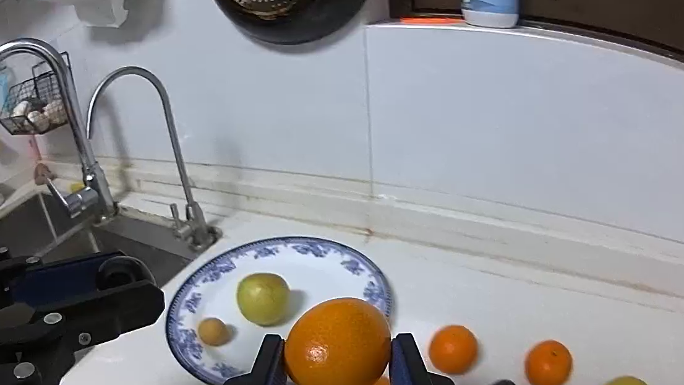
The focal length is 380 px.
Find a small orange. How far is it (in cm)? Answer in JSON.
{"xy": [337, 348], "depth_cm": 10.7}
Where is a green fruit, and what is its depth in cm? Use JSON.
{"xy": [261, 295], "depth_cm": 33.1}
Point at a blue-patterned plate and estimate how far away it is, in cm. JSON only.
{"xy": [320, 270], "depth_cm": 41.4}
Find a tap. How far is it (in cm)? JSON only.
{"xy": [193, 231], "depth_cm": 49.0}
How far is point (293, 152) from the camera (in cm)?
48.6
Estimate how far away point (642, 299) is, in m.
0.326
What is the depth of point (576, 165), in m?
0.332
